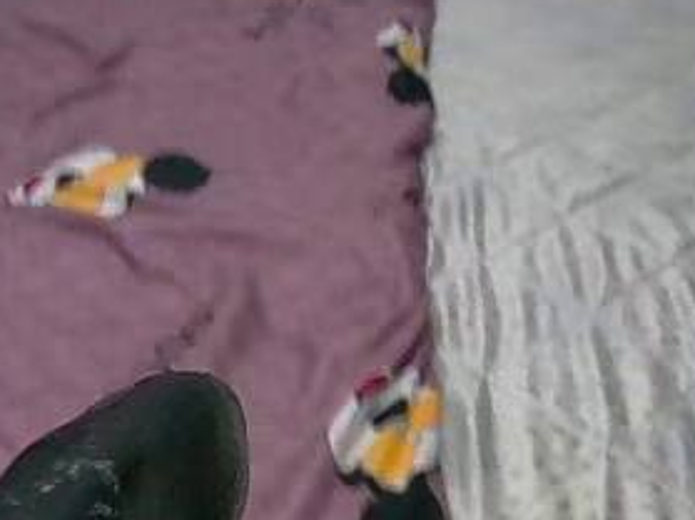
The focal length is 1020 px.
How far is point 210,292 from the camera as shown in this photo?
62.0 centimetres

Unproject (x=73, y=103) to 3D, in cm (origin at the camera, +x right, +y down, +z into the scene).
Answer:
(-20.6, -11.7, 82.6)

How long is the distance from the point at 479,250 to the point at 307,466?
260 mm

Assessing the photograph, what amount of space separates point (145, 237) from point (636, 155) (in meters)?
0.397

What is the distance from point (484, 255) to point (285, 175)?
152 millimetres

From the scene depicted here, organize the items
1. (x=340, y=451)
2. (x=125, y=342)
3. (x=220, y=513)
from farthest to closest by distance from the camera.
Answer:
(x=125, y=342)
(x=340, y=451)
(x=220, y=513)

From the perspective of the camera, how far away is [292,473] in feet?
1.605

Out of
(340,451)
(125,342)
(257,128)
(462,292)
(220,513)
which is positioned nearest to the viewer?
(220,513)

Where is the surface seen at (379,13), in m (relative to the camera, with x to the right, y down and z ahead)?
(0.032, -0.223, 0.953)

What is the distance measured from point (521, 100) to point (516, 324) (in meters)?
0.317

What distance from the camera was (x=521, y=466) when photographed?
0.532 meters

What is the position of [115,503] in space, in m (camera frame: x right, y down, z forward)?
(-0.016, 0.017, 0.072)

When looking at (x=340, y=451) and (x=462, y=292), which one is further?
(x=462, y=292)

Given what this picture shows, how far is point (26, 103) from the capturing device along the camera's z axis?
2.706ft

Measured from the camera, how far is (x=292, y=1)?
0.982 metres

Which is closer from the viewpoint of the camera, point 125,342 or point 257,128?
point 125,342

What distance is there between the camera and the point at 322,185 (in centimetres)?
71.9

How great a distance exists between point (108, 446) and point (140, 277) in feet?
1.853

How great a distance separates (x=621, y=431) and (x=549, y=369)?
0.214 feet

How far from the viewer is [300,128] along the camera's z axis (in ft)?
2.598

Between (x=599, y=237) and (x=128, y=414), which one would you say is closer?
(x=128, y=414)

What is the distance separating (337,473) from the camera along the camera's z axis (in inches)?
19.28

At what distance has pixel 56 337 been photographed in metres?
0.586
